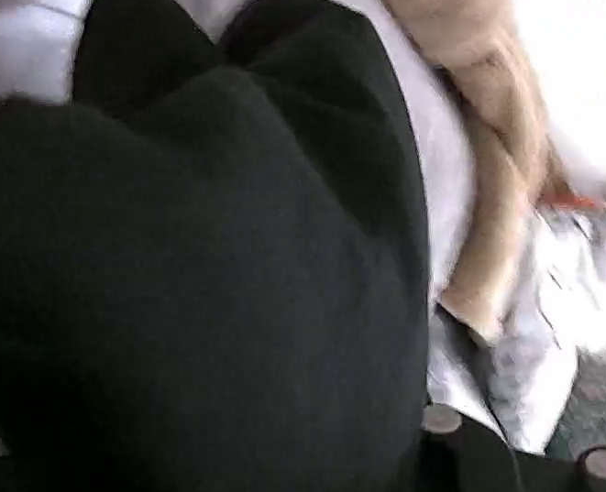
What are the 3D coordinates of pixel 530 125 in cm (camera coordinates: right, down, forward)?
(26.8, -13.5, 61.6)

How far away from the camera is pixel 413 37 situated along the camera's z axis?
1.902 ft

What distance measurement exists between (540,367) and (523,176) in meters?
0.275

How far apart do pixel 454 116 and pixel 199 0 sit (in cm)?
30.2

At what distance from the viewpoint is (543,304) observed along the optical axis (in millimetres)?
718

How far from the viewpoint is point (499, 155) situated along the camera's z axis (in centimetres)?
60.8

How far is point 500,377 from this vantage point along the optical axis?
0.734 m

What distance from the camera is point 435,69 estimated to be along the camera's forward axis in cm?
60.4

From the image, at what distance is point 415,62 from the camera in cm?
55.8

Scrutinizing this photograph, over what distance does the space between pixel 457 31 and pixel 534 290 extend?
354mm

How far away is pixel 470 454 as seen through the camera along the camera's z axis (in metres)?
0.080

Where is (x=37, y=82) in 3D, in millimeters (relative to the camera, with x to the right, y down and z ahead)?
(-192, -115, 365)

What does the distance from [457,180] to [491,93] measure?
4.44 inches

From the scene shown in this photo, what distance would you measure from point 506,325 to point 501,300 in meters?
0.074

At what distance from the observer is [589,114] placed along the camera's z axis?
107.0 cm

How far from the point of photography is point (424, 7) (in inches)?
21.70

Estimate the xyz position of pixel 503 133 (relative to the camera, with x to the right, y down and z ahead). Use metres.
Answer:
(0.233, -0.126, 0.616)
